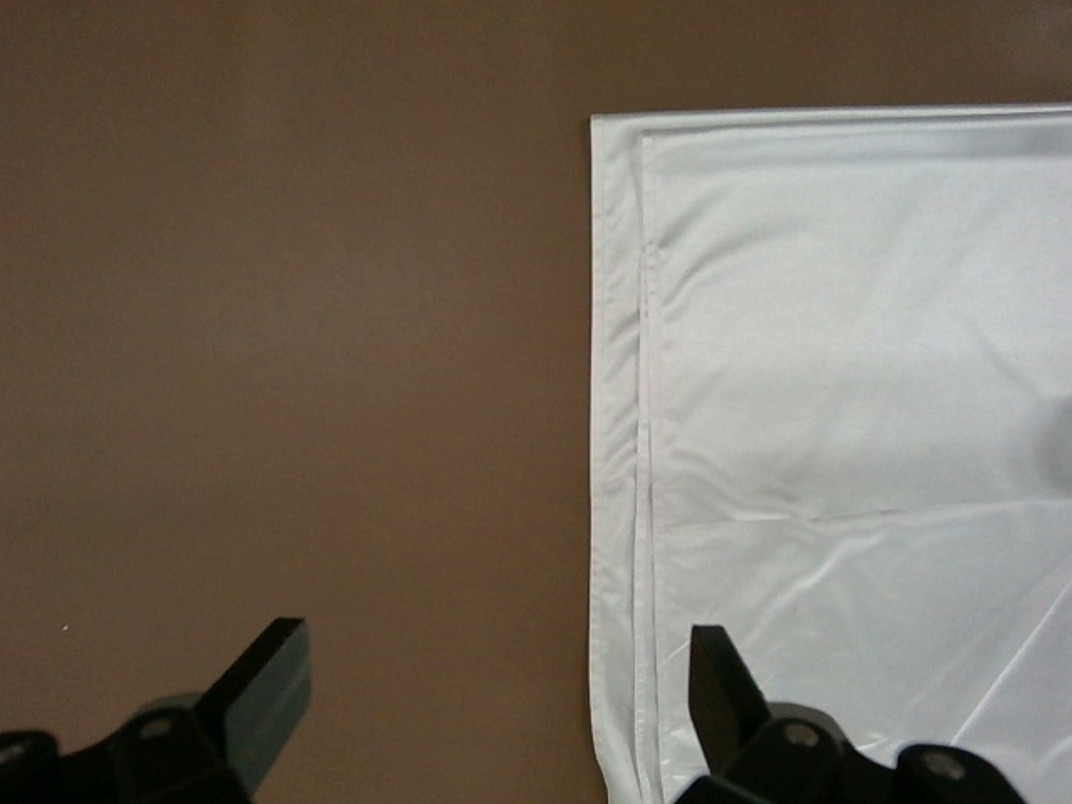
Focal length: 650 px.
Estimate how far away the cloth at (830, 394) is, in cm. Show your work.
Physical span ≈ 56.0 cm
Edges: (830, 111), (830, 714)
Span in the image = 714 - 111 = 603 px
Depth = focal length * physical span / span in the image = 650 * 56.0 / 603 = 60.4 cm
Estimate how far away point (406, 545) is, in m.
0.614
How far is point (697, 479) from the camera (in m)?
0.601
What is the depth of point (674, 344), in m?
0.588
